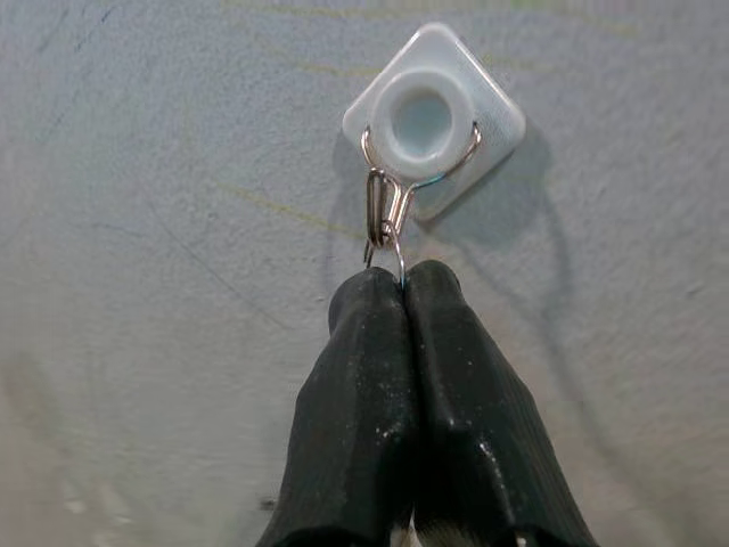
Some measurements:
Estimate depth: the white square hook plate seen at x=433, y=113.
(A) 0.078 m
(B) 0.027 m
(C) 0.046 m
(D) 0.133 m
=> (D) 0.133 m
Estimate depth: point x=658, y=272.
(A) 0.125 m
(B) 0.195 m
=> (A) 0.125 m
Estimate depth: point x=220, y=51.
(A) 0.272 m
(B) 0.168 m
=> (B) 0.168 m
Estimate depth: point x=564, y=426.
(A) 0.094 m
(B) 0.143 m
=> (B) 0.143 m
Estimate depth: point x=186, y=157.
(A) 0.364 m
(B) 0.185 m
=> (B) 0.185 m
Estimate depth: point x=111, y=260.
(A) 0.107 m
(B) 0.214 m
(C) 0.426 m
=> (B) 0.214 m
